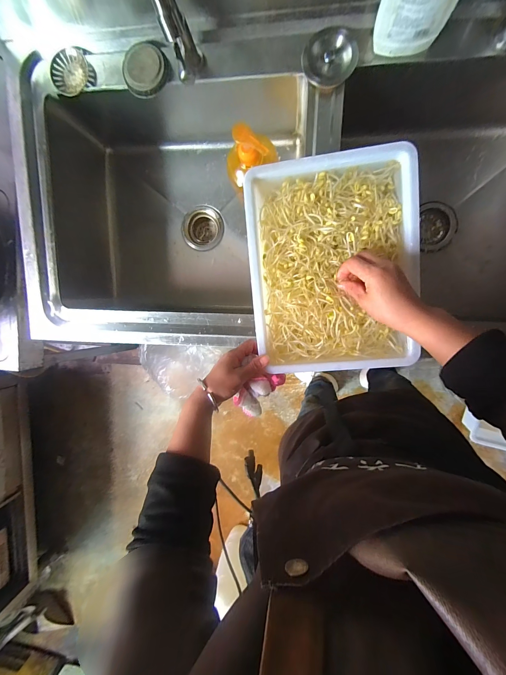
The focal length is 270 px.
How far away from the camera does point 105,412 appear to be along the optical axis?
1390mm

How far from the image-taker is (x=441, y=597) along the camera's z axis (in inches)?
4.82

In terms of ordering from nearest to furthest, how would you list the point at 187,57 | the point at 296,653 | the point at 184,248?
the point at 296,653
the point at 187,57
the point at 184,248

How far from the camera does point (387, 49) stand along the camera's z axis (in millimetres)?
421

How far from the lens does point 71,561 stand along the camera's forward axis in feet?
4.69

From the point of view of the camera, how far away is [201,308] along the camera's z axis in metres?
0.76

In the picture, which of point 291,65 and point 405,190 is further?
point 291,65

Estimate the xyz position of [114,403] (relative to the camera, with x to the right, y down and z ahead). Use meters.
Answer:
(-0.705, 0.338, 1.387)

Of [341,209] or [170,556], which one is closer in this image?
[170,556]

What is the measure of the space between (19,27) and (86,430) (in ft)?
4.81

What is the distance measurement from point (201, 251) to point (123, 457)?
1.24 meters

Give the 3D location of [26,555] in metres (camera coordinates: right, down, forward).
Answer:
(-1.061, 1.020, 1.272)

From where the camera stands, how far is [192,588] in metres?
0.31

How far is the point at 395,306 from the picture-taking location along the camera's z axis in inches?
13.76

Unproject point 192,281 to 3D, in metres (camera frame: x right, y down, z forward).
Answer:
(-0.161, -0.149, 0.722)

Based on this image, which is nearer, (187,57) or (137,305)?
(187,57)

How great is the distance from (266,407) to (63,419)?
1.02 meters

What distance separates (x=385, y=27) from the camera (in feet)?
1.30

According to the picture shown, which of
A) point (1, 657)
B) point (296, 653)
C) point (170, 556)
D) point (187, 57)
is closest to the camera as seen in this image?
point (296, 653)

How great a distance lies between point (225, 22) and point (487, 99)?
574mm

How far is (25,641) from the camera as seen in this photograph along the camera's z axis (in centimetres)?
136.4

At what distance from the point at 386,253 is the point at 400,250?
19mm

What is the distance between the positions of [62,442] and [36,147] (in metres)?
1.34
